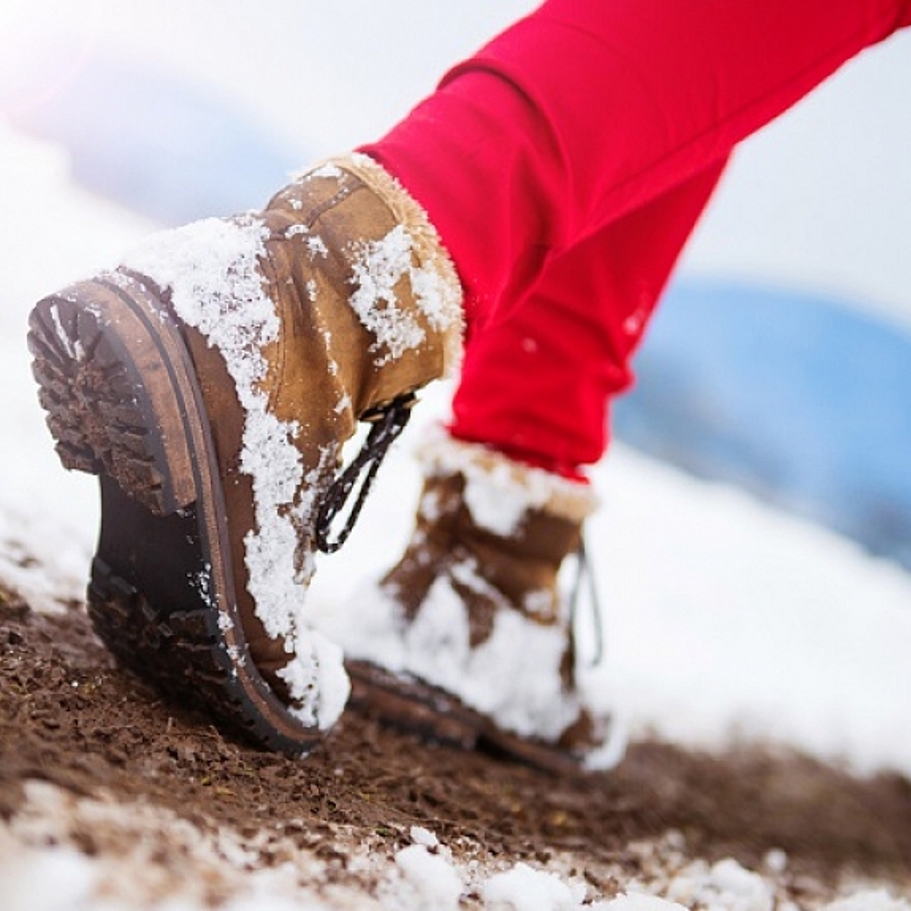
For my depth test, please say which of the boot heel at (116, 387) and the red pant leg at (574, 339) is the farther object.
the red pant leg

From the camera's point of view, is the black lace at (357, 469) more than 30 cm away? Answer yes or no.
yes

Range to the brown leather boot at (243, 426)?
52.7 cm

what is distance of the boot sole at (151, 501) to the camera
51.3 cm

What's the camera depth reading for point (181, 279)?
51.4 cm

